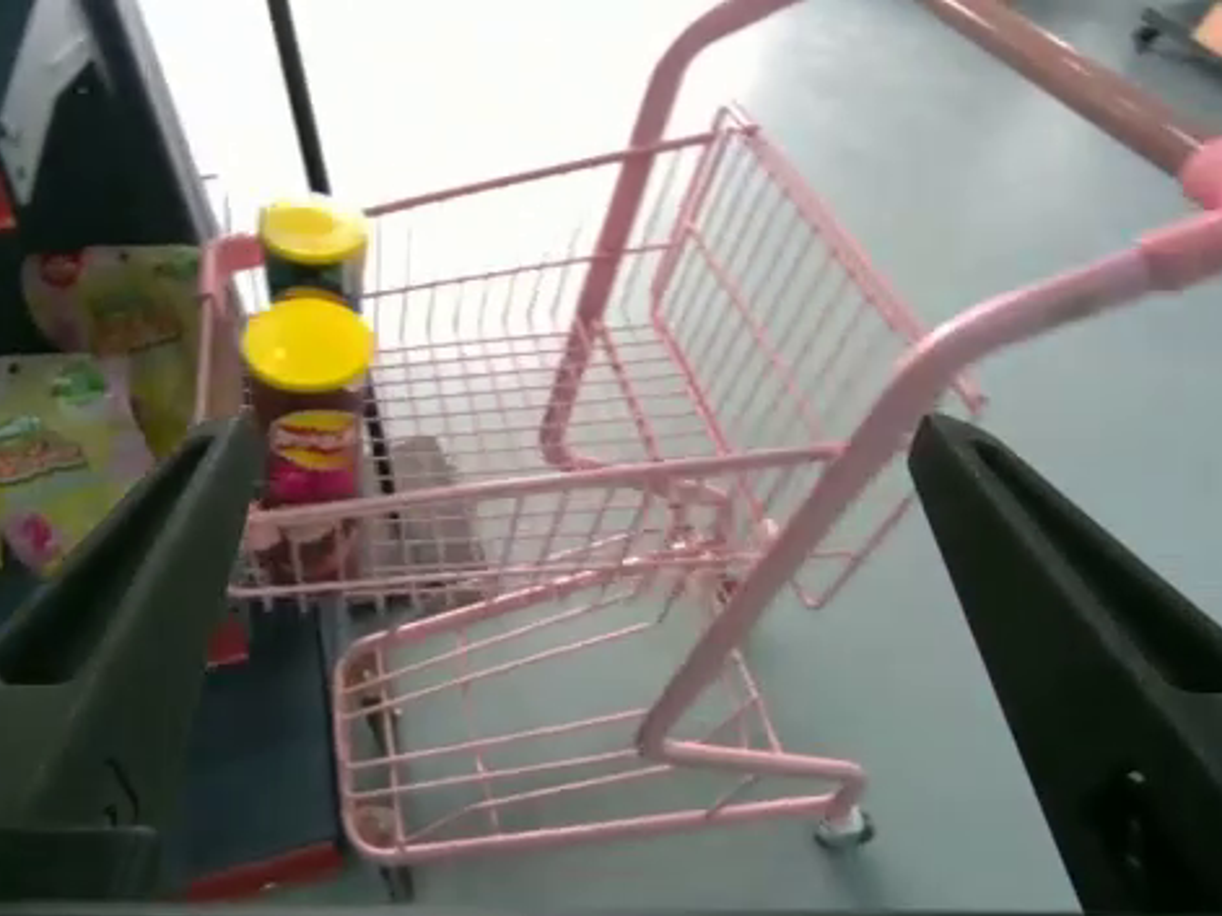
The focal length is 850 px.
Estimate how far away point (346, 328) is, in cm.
45.6
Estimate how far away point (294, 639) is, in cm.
108.0
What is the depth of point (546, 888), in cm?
109.6
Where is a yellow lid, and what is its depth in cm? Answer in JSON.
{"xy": [307, 338], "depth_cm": 44.7}
